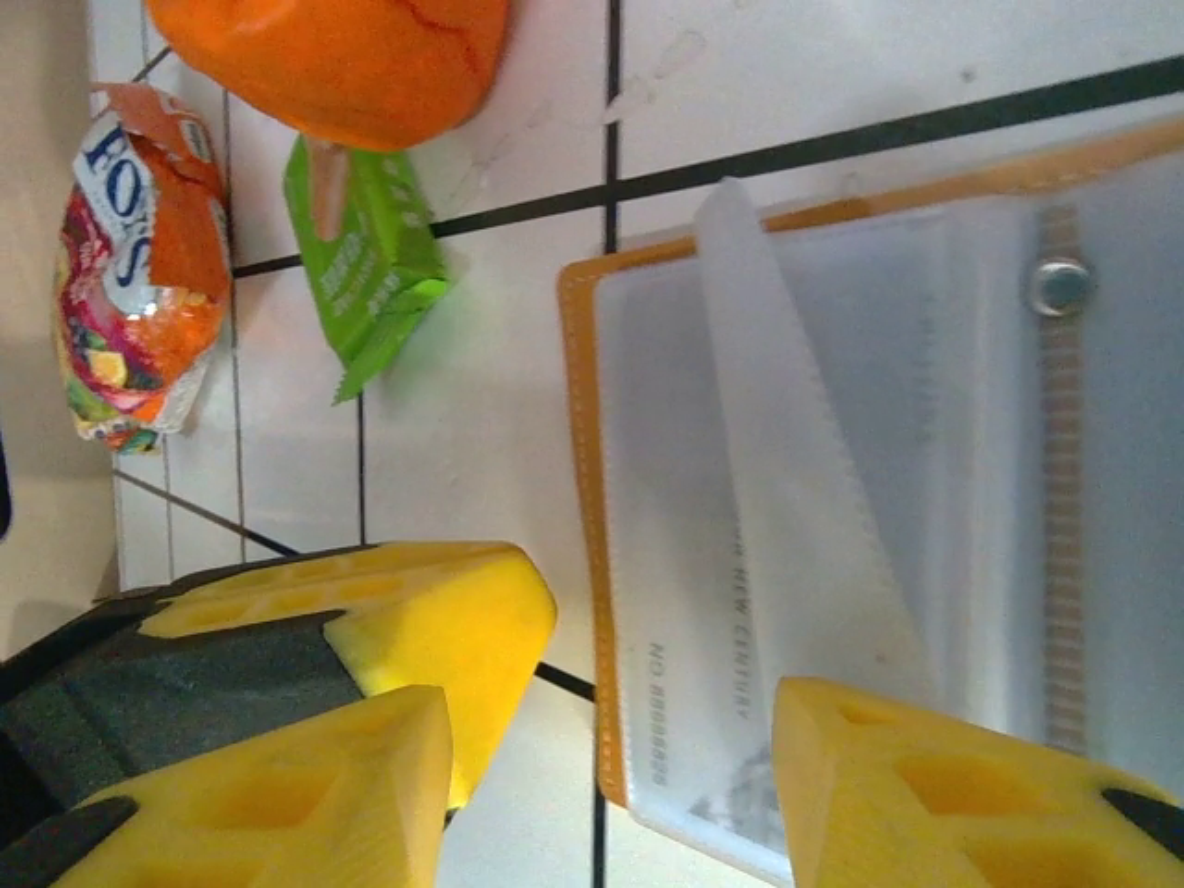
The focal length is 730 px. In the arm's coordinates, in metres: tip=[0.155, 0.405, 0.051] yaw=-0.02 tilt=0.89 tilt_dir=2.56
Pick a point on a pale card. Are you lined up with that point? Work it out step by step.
Pale card: at (689, 611)
Going straight down, the gripper lands at: (731, 671)
Error right in the picture ≈ -0.008 m
Error up in the picture ≈ 0.008 m
Picture right, in the arm's axes = (cos(yaw), sin(yaw)) = (cos(-0.02), sin(-0.02)) = (1.000, -0.020)
Picture up, in the arm's axes = (-sin(yaw), cos(yaw)) = (0.020, 1.000)
Move = error right × picture right + error up × picture up = -0.008 × (1.000, -0.020) + 0.008 × (0.020, 1.000) = (-0.008, 0.008) m
Target = tip + move = (0.155, 0.405) + (-0.008, 0.008) = (0.147, 0.413) m
Length of the move = √((-0.008)² + 0.008²) = 0.011 m
Lined up (within 0.02 m)? 0.011 < 0.02, so yes
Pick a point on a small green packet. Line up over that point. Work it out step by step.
Small green packet: at (361, 259)
Going straight down, the gripper lands at: (731, 671)
Error right in the picture ≈ -0.101 m
Error up in the picture ≈ 0.079 m
Picture right, in the arm's axes = (cos(yaw), sin(yaw)) = (cos(-0.02), sin(-0.02)) = (1.000, -0.020)
Picture up, in the arm's axes = (-sin(yaw), cos(yaw)) = (0.020, 1.000)
Move = error right × picture right + error up × picture up = -0.101 × (1.000, -0.020) + 0.079 × (0.020, 1.000) = (-0.099, 0.081) m
Target = tip + move = (0.155, 0.405) + (-0.099, 0.081) = (0.056, 0.486) m
Length of the move = √((-0.099)² + 0.081²) = 0.128 m
Lined up to begin with (within 0.02 m)? 0.128 ≥ 0.02, so no
